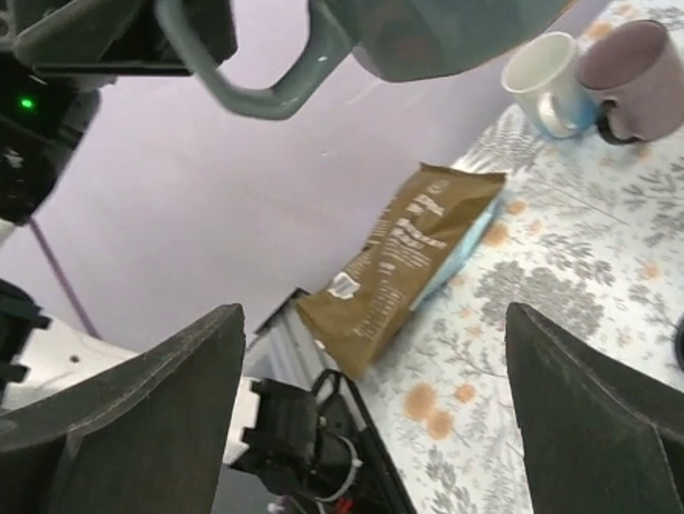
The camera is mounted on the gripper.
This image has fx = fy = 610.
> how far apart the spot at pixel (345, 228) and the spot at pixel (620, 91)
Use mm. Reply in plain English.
A string stretched from the spot at pixel (345, 228) to the spot at pixel (620, 91) would measure 420 mm.
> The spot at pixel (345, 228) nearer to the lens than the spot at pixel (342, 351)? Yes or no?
No.
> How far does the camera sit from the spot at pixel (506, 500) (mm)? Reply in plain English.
Seen from the camera, the spot at pixel (506, 500) lies at a depth of 497 mm.
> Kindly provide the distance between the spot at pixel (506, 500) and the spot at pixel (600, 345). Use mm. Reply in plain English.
The distance separating the spot at pixel (506, 500) and the spot at pixel (600, 345) is roughly 153 mm.
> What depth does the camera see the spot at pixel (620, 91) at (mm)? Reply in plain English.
In this image, the depth of the spot at pixel (620, 91) is roughly 541 mm.
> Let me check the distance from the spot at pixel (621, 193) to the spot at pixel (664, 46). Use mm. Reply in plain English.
The spot at pixel (664, 46) lies at a distance from the spot at pixel (621, 193) of about 141 mm.
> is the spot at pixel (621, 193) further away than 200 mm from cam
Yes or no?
Yes.
